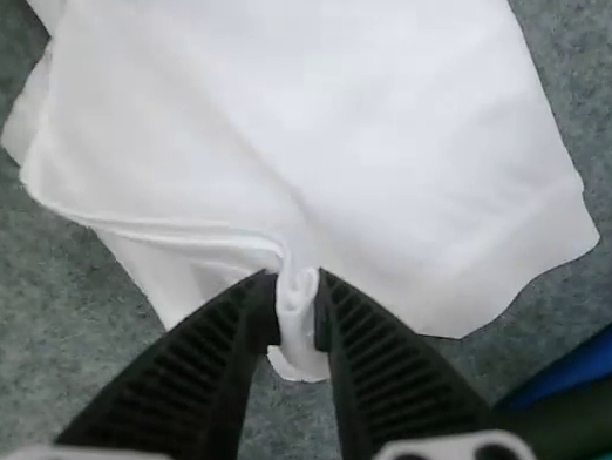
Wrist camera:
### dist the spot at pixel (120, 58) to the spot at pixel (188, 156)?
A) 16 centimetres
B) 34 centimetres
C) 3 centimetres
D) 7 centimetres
C) 3 centimetres

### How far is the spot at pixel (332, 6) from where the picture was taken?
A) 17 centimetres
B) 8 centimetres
A) 17 centimetres

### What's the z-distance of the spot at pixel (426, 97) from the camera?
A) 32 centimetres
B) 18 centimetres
B) 18 centimetres

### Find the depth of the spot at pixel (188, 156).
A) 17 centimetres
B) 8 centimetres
A) 17 centimetres

